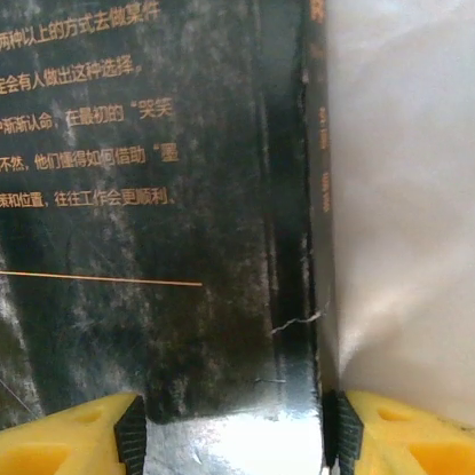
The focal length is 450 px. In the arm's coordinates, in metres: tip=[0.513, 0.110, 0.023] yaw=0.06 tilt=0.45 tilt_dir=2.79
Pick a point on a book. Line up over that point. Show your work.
Book: at (100, 195)
Going straight down, the gripper lands at: (242, 410)
Error right in the picture ≈ -0.031 m
Error up in the picture ≈ 0.044 m
Picture right, in the arm's axes = (cos(yaw), sin(yaw)) = (cos(0.06), sin(0.06)) = (0.998, 0.060)
Picture up, in the arm's axes = (-sin(yaw), cos(yaw)) = (-0.060, 0.998)
Move = error right × picture right + error up × picture up = -0.031 × (0.998, 0.060) + 0.044 × (-0.060, 0.998) = (-0.034, 0.042) m
Target = tip + move = (0.513, 0.110) + (-0.034, 0.042) = (0.479, 0.152) m
Length of the move = √((-0.034)² + 0.042²) = 0.054 m
Lined up already (within 0.02 m)? 0.054 ≥ 0.02, so no
